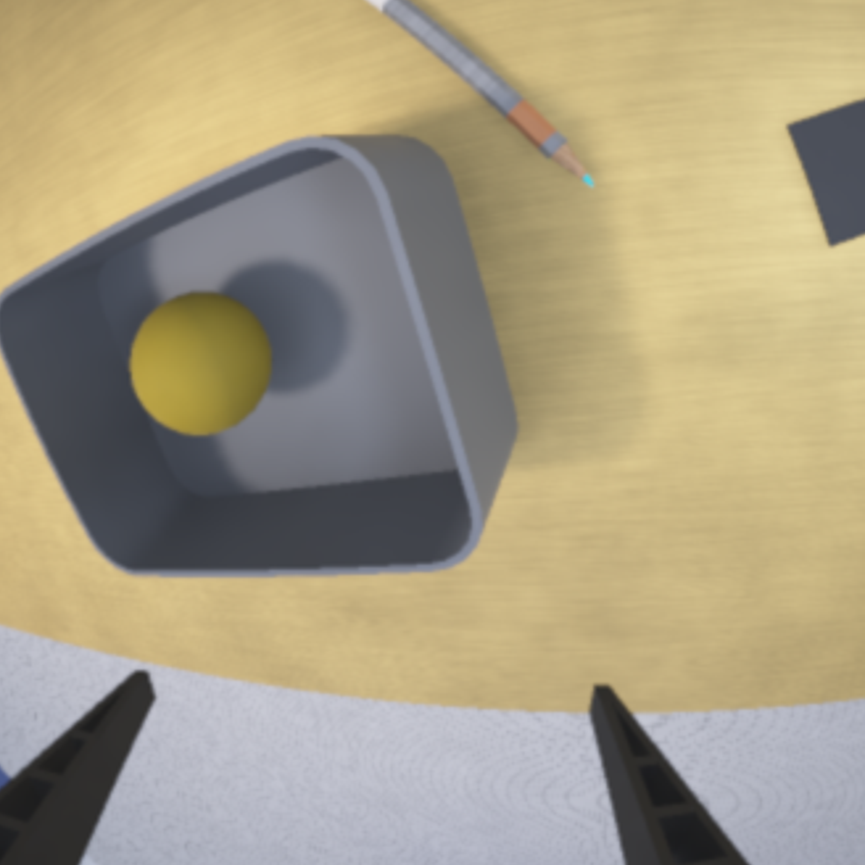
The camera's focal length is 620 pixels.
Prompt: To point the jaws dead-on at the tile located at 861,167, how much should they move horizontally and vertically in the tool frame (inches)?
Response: right: 7.2 inches, then up: 5.8 inches

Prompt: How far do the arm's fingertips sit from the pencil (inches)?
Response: 8.5 inches

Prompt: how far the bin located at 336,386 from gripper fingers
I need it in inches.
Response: 7.2 inches

